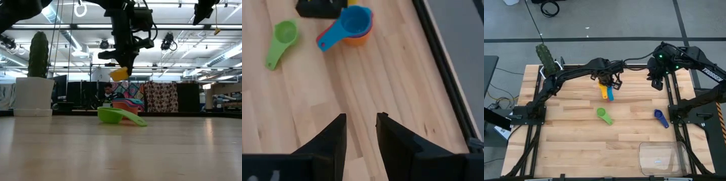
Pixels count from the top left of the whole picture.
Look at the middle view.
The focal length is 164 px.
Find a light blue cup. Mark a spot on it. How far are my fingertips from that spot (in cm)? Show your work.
Where the fingertips would meet: at (363, 119), depth ≈ 10.9 cm
Light blue cup: at (355, 22), depth ≈ 38.1 cm
Forward = object depth − fingertip depth = 38.1 − 10.9 = 27.2 cm
Right of the fingertips ≈ 0.7 cm
Down from the fingertips ≈ -18.0 cm
Total distance = √(forward² + right² + down²) = √(27.2² + 0.7² + (-18.0)²) = 32.6 cm
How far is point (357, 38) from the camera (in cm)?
39.4
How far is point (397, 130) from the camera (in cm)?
7.8
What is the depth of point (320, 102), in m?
0.409
